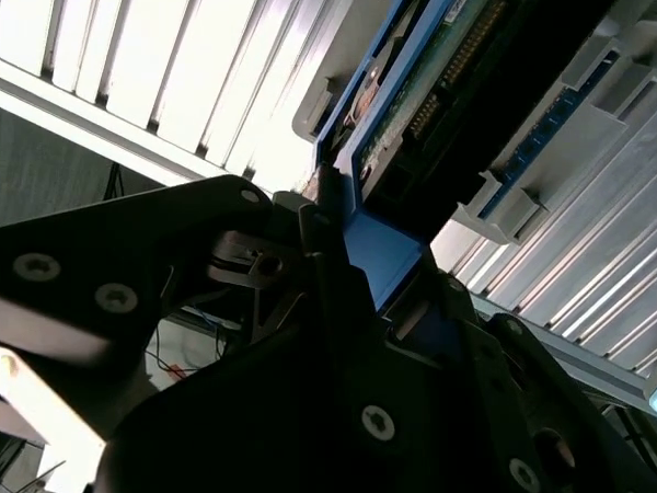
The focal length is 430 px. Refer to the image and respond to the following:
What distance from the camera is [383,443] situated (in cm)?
6.3

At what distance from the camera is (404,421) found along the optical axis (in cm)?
6.9

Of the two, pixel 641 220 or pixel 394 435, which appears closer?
pixel 394 435

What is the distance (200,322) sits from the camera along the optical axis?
1.269 m

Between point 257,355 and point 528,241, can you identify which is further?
point 528,241

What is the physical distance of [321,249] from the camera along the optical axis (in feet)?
0.333

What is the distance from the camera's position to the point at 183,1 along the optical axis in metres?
0.282

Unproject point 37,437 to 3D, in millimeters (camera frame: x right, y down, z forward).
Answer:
(-51, 34, 76)

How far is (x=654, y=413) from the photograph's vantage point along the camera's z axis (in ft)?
1.536

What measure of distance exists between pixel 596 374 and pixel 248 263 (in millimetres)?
471

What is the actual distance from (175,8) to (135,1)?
0.087 ft

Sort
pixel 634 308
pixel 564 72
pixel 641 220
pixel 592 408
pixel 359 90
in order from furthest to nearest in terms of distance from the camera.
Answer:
1. pixel 634 308
2. pixel 641 220
3. pixel 564 72
4. pixel 359 90
5. pixel 592 408

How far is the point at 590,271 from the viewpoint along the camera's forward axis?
1.250ft

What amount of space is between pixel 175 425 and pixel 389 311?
0.287 feet

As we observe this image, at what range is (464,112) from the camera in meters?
0.110

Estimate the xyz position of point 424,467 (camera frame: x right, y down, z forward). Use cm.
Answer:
(1.5, 3.4, 6.7)

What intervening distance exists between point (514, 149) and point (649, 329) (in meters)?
0.251

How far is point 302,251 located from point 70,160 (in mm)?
1247

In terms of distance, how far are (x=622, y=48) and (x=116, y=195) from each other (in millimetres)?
1093

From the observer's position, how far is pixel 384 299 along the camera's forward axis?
13.6 cm

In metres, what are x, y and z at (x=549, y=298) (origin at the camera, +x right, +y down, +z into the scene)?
(0.205, 0.048, 0.398)

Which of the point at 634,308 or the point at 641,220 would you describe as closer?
the point at 641,220

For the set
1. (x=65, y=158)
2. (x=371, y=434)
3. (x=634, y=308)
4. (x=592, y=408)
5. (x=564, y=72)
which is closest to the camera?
(x=371, y=434)
